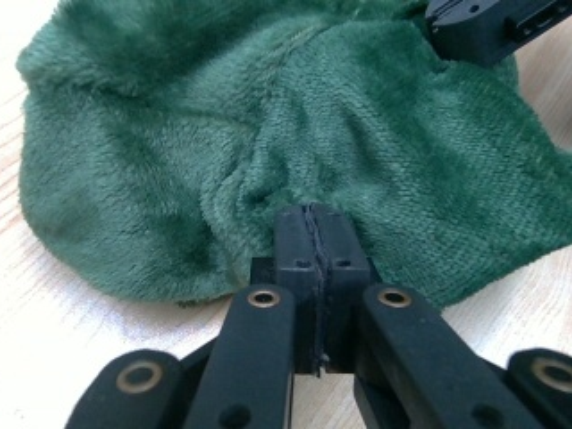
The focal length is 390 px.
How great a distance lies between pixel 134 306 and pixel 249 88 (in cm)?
7.9

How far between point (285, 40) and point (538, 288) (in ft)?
0.46

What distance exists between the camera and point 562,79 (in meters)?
0.22

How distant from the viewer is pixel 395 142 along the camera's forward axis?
10.3 cm

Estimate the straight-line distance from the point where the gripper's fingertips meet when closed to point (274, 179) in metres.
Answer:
0.02

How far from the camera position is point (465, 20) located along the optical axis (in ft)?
0.39

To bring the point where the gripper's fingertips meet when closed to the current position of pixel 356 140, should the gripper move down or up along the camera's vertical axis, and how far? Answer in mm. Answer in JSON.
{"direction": "up", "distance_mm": 26}

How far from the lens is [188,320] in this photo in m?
0.13

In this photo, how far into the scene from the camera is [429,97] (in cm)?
11.4

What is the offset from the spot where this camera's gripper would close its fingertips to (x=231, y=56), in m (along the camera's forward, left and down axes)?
(0.002, 0.020, -0.055)

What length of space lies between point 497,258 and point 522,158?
0.03 meters

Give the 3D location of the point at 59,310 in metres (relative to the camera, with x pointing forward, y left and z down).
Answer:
(0.120, 0.073, 0.031)

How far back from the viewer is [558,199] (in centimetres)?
10.2

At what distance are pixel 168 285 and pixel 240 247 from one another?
0.03 metres

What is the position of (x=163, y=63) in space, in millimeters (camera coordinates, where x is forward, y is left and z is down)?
(111, 36, -44)

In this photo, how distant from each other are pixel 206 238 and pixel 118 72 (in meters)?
0.05

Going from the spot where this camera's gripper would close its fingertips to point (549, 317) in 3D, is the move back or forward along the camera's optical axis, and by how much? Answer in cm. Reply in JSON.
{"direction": "forward", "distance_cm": 4.3}

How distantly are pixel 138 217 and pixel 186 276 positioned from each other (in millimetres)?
23

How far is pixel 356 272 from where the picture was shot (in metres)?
0.07

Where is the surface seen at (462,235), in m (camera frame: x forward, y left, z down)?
(0.103, -0.046, 0.005)

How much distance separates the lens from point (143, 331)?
0.404ft

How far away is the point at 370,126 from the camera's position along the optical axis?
10.5 centimetres
